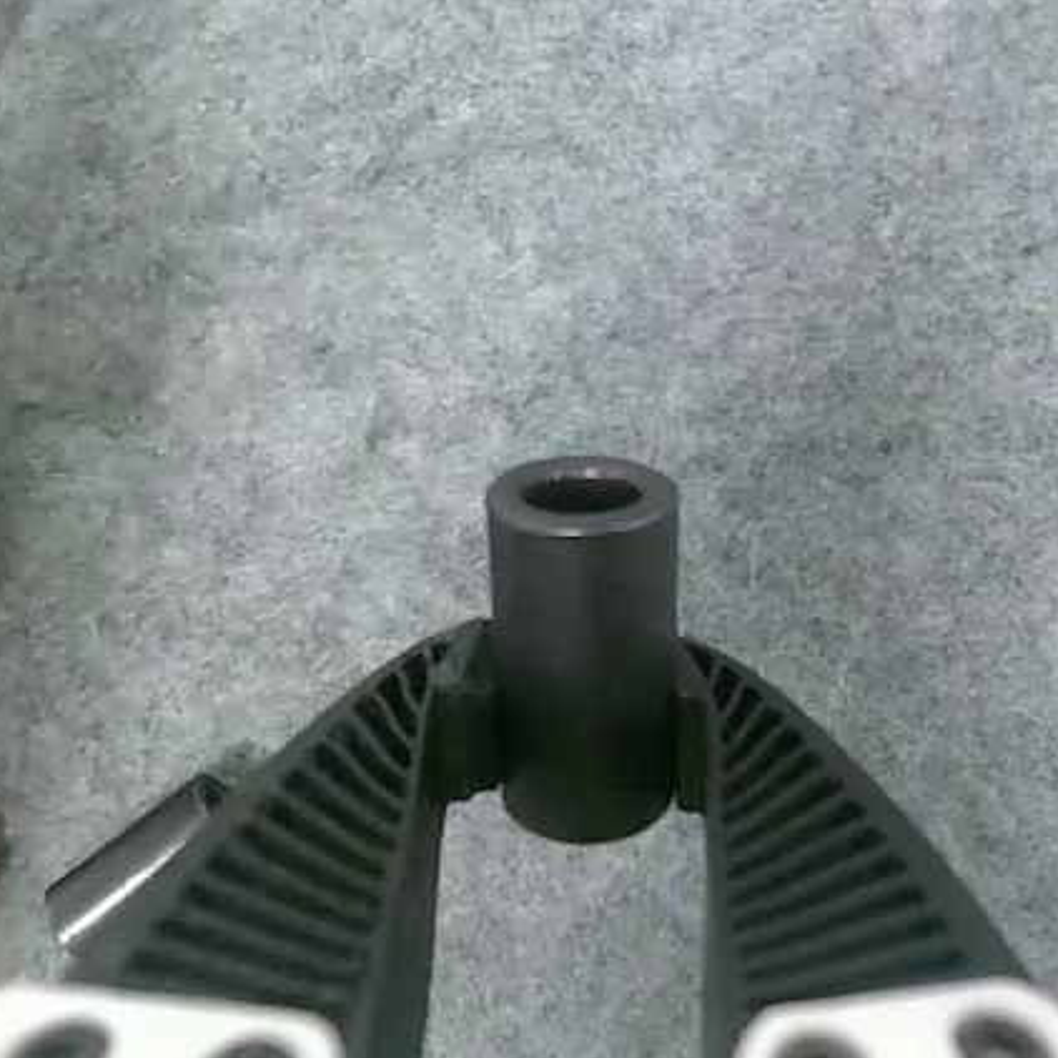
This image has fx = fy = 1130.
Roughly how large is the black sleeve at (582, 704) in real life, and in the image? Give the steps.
Real size ≈ 4.1 cm
Endpoints: (582, 457), (582, 841)
Size in pixels = 841 − 457 = 384 px
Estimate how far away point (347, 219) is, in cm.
26.7
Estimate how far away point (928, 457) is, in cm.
23.4
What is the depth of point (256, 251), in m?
0.267
